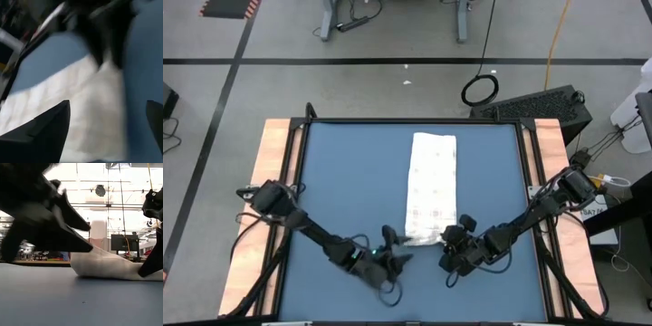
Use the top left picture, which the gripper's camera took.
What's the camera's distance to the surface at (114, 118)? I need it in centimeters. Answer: 17.5 cm.
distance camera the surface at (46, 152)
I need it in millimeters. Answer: 67 mm.
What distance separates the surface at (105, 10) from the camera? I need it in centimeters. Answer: 17.9 cm.
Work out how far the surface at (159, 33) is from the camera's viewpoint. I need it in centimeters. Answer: 21.3 cm.
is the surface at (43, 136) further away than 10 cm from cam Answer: No.
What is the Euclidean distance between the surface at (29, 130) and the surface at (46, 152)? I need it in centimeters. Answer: 1.3 cm.
